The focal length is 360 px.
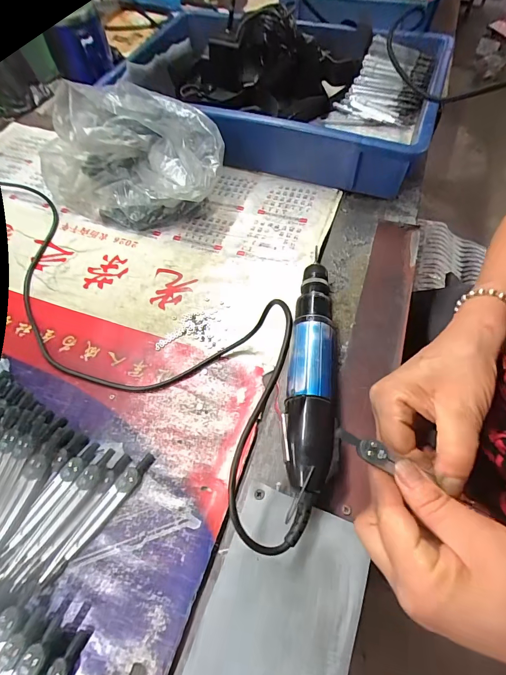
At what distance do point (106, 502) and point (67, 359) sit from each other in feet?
0.476

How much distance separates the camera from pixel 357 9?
0.563 meters

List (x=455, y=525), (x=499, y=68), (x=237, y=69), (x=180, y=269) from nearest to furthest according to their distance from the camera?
(x=455, y=525) < (x=180, y=269) < (x=237, y=69) < (x=499, y=68)

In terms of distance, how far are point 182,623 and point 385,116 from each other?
0.615 m

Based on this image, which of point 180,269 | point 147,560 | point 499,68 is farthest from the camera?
point 499,68

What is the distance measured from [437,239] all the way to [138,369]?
1.057 m

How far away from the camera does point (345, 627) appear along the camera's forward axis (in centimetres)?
22.9

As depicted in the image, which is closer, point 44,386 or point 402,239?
point 44,386

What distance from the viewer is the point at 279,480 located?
0.284 meters

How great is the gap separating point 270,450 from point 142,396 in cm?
12.6

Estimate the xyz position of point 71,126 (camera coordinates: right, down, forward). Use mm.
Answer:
(-222, -258, 438)

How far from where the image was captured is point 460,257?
107.4 centimetres

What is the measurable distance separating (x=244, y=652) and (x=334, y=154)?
45.5cm

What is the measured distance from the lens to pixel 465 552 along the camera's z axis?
0.594 feet

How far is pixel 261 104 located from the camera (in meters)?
0.476

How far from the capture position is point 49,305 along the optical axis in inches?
15.03

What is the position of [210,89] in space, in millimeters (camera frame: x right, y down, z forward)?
(-62, -358, 515)

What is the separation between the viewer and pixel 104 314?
1.226ft

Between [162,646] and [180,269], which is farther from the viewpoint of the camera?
[180,269]

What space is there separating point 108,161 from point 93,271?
6.37 inches

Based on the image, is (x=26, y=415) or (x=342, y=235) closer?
(x=26, y=415)

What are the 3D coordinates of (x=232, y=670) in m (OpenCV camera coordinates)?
(-0.012, 0.203, 0.218)

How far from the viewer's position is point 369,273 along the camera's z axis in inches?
15.07
